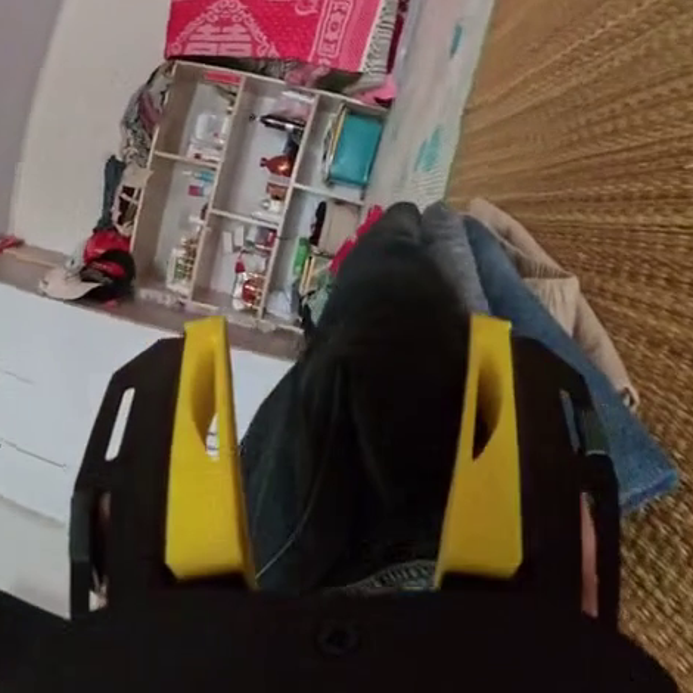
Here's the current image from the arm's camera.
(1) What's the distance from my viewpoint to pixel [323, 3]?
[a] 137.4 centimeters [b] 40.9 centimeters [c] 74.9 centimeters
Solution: [a]
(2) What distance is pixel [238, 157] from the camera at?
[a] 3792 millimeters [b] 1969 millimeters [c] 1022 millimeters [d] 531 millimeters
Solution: [b]
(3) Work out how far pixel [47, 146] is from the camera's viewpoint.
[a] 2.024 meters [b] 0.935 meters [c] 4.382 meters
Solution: [a]
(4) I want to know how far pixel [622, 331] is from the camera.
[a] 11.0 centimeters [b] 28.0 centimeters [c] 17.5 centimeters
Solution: [b]
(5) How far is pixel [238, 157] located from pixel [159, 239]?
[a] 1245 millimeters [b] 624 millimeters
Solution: [b]
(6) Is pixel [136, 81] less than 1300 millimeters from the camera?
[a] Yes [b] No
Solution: [b]
